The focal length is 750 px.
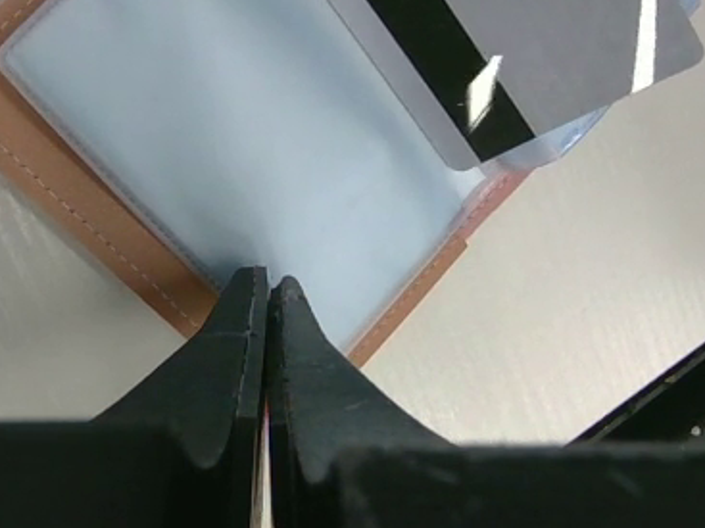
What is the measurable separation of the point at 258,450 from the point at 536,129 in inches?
4.00

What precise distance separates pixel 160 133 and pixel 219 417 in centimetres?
7.3

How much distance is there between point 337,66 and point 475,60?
0.089 feet

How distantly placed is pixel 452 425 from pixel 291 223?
7.0cm

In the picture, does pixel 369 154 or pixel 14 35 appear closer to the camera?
pixel 14 35

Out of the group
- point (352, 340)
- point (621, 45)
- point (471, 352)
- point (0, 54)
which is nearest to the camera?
point (0, 54)

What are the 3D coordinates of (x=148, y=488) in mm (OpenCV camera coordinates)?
(-9, 10, 34)

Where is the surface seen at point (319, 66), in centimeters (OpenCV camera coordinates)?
(-0.6, -3.9, 14.5)

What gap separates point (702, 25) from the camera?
7.81 inches

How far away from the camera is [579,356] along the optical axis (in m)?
0.203

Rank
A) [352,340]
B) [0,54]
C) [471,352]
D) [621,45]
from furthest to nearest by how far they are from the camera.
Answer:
[471,352], [352,340], [621,45], [0,54]

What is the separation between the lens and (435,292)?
0.177 meters

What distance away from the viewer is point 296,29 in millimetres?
141

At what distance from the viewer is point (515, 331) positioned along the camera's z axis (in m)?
0.191

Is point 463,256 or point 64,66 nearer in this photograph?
point 64,66

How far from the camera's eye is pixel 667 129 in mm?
201

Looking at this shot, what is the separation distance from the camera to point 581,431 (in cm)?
20.9

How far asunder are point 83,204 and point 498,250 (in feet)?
0.320

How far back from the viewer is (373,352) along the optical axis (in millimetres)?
170

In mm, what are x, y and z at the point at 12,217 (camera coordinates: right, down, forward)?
(-61, -8, 129)

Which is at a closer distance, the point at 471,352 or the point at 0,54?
the point at 0,54

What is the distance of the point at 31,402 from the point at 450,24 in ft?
0.354

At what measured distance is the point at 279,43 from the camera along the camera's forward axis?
14.0 centimetres
